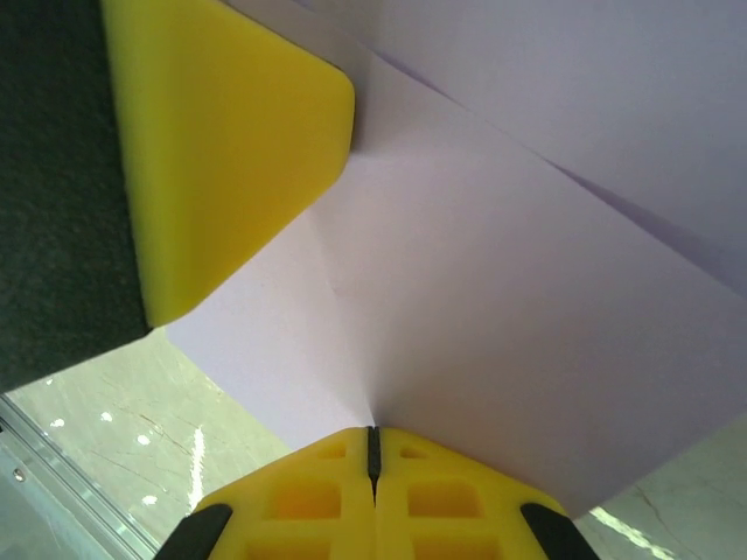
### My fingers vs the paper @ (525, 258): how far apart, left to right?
2.2 cm right or so.

